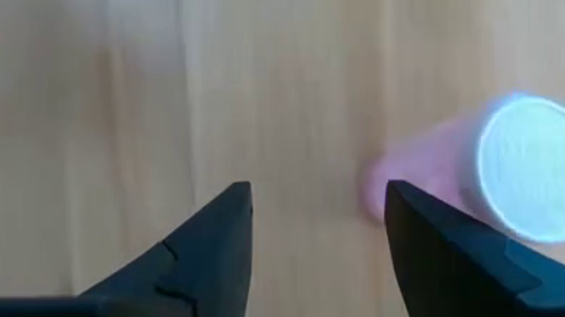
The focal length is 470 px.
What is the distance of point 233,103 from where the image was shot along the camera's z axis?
0.461ft

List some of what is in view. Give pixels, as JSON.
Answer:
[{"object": "pink medicine bottle", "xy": [562, 161]}]

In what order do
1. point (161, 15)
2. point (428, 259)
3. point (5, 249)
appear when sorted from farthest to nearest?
1. point (161, 15)
2. point (5, 249)
3. point (428, 259)

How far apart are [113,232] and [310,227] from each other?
0.166m

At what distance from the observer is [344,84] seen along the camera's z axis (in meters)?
0.147

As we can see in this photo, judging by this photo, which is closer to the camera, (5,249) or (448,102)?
(448,102)

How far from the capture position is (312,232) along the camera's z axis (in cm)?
14.0

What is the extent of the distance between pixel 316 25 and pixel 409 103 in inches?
1.52

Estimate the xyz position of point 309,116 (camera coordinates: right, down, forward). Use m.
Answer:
(0.008, -0.013, 0.144)

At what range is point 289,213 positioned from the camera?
0.459 feet

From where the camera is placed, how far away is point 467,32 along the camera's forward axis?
0.509 ft

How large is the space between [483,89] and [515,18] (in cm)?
2.9

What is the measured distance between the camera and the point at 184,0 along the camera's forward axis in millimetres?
142

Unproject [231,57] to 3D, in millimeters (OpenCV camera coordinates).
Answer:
(-16, -31, 142)

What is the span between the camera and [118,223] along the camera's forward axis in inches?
10.63

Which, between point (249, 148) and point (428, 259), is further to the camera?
point (249, 148)

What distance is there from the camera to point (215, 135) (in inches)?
5.46

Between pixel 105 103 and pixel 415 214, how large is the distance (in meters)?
0.231
